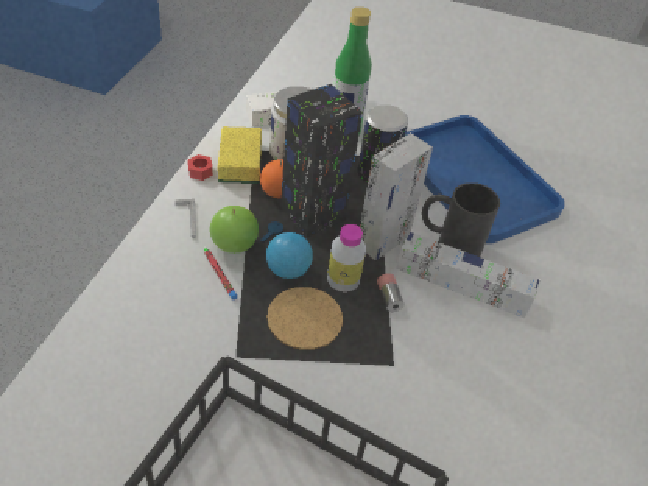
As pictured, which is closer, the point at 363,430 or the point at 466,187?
the point at 363,430

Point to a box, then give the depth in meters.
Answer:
[468,274], 0.996 meters

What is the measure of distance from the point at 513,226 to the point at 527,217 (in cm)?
5.5

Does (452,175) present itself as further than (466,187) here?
Yes

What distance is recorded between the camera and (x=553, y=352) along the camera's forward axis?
97.4 centimetres

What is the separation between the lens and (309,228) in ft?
3.479

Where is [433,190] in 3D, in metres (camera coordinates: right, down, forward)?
(0.180, -0.086, 1.162)

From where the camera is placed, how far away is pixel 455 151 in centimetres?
124.2

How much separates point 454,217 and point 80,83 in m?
2.088

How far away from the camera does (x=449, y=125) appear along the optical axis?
127.8 centimetres

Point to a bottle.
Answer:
(346, 259)

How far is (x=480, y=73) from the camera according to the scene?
1419 mm

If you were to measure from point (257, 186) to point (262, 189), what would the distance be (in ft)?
0.035

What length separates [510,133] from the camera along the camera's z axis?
4.252 ft

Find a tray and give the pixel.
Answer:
(491, 167)

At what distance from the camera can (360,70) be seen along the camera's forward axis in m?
1.144

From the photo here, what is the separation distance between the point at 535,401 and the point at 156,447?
1.590 feet

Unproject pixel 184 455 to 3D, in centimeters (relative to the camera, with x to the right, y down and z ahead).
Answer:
(-16.3, 24.9, 81.5)

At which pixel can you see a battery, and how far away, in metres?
[390,292], 0.985 metres

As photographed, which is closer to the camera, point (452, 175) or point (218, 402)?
point (218, 402)

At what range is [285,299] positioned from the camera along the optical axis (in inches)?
38.81
